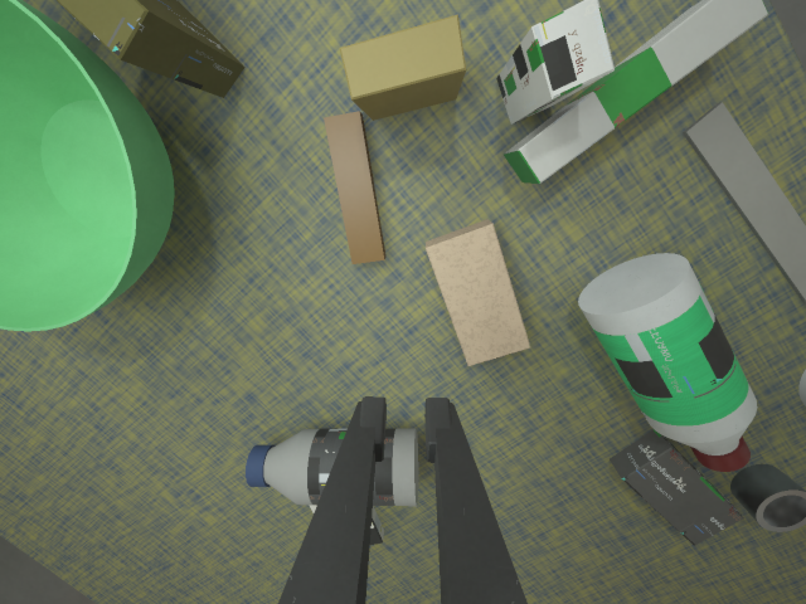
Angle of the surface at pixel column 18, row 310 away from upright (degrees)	11 deg
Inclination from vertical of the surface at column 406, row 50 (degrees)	90 deg
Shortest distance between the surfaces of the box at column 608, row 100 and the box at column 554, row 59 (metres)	0.005 m
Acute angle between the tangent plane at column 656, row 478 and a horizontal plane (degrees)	0 deg
